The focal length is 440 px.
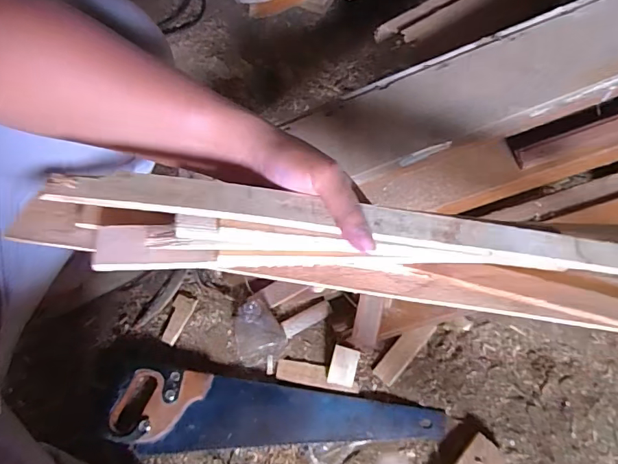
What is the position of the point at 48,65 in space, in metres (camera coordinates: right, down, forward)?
(-0.189, -0.121, 0.316)

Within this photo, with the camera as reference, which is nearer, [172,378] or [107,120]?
[107,120]

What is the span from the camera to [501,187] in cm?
64.3

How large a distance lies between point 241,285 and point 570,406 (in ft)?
1.77

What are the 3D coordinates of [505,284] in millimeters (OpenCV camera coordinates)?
(179, 48, 401)

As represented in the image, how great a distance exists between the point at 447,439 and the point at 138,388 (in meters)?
0.47

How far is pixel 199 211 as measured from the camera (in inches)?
12.39

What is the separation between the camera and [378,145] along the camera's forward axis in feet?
1.99

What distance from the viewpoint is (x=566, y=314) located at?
1.343 ft

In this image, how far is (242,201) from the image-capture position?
323mm

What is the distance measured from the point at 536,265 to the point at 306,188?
0.671 ft

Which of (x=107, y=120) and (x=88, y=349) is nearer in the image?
(x=107, y=120)

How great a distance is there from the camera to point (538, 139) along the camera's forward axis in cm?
61.6

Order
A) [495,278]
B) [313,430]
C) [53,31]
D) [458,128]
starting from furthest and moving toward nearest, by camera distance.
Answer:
[313,430]
[458,128]
[495,278]
[53,31]

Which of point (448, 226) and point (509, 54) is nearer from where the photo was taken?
point (448, 226)

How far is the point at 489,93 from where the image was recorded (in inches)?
22.59

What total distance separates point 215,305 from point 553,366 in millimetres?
545

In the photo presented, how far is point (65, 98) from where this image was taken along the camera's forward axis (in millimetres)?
327

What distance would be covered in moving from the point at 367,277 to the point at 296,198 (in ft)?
0.34

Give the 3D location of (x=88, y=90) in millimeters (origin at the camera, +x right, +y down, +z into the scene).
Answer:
(-165, -106, 327)

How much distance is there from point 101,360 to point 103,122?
0.48 m

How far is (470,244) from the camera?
0.35 metres

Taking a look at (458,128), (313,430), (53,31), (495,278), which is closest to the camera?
(53,31)
